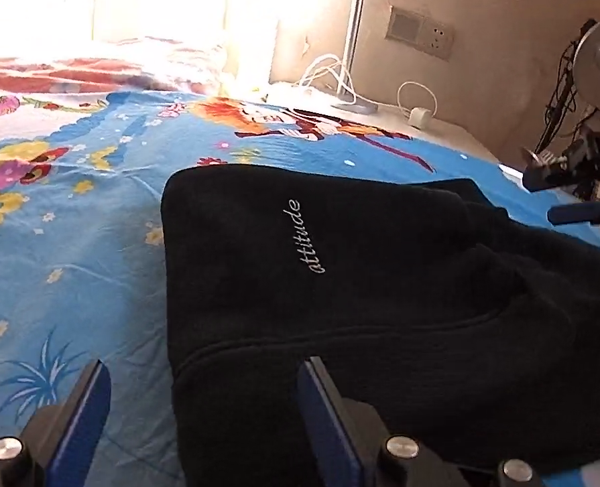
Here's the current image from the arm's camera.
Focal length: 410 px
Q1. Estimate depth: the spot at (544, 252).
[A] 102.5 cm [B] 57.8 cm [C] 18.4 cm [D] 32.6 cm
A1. D

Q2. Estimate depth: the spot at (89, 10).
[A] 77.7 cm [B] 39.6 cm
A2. A

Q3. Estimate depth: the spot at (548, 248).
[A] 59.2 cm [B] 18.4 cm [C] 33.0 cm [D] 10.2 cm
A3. C

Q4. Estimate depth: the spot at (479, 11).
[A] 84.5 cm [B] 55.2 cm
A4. A

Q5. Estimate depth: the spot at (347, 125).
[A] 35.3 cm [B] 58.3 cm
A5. B

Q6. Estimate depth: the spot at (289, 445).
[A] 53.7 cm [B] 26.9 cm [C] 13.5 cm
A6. C

